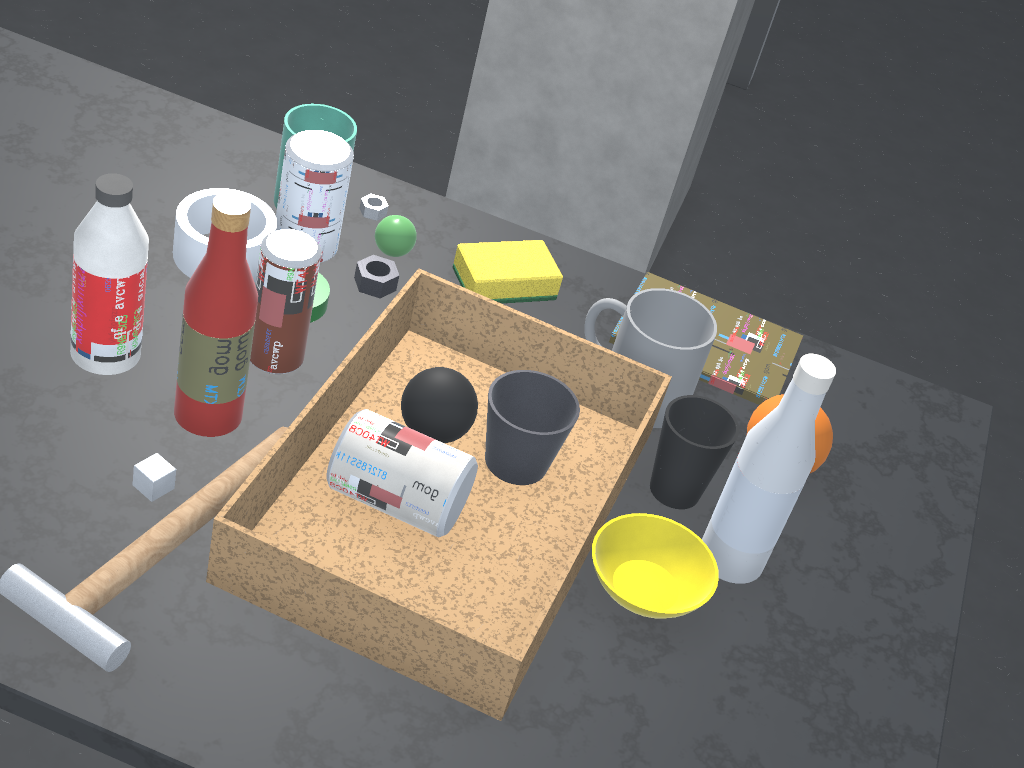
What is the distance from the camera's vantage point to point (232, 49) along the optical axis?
3.096 m

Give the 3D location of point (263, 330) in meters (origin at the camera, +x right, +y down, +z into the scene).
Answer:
(-0.223, -0.048, 1.413)

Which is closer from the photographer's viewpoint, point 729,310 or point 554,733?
point 554,733

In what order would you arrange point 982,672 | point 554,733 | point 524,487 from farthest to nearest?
point 982,672 > point 524,487 > point 554,733

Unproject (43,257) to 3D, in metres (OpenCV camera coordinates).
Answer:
(-0.447, -0.121, 1.501)

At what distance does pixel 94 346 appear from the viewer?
137.9cm

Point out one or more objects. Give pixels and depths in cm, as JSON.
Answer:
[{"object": "can", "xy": [401, 472], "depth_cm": 129.5}, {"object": "sponge", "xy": [508, 270], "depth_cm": 158.5}]

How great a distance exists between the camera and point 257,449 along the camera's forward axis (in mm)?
1339

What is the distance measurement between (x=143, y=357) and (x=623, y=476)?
44.8 centimetres

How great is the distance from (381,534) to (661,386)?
29.6 centimetres

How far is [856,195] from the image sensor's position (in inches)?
125.31

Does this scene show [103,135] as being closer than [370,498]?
No

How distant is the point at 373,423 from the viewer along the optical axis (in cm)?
131.6

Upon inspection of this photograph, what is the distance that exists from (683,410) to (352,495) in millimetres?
312

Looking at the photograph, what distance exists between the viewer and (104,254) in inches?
51.74

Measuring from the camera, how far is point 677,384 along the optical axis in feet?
4.819

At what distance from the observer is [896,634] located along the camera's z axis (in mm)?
1370

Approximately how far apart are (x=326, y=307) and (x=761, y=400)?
43.8 cm
